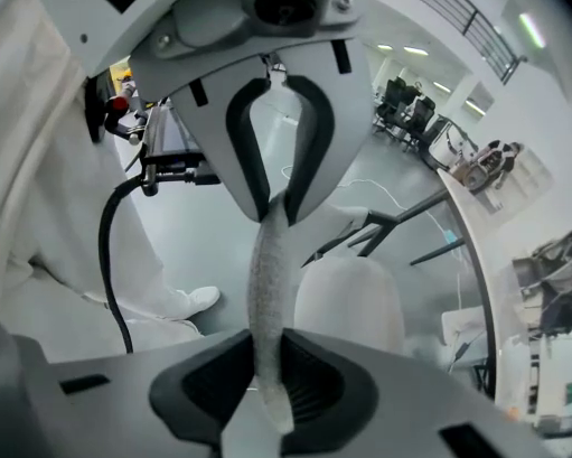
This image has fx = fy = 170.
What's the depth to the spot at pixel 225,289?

Close to 79.9 cm.

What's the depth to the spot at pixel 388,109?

Close to 244.6 cm.

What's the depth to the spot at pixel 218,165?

Close to 8.1 cm.

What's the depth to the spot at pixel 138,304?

Close to 33.6 cm.

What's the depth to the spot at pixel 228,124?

Close to 6.8 cm.

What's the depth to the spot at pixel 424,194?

Close to 207.6 cm.

